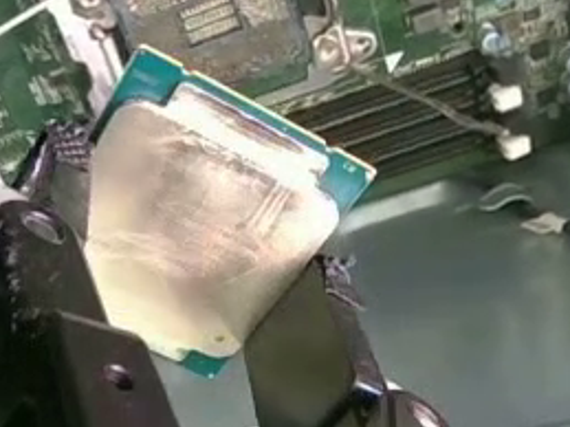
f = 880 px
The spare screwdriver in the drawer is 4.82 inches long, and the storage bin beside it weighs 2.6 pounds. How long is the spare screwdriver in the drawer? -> 4.82 inches
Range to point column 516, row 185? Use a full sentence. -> The distance from the camera to point column 516, row 185 is 33.8 cm.
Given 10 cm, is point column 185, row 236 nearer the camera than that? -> Nope.
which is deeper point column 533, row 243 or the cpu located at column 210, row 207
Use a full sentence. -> From the camera's viewpoint, the farther of point column 533, row 243 and the cpu located at column 210, row 207 is point column 533, row 243.
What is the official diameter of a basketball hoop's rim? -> 18 inches (about 46 cm)
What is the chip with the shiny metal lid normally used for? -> It is normally used to carry out a computer's instructions and calculations.
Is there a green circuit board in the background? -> Yes, there is.
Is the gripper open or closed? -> It is closed on the metal-topped chip, which keeps its jaws apart.
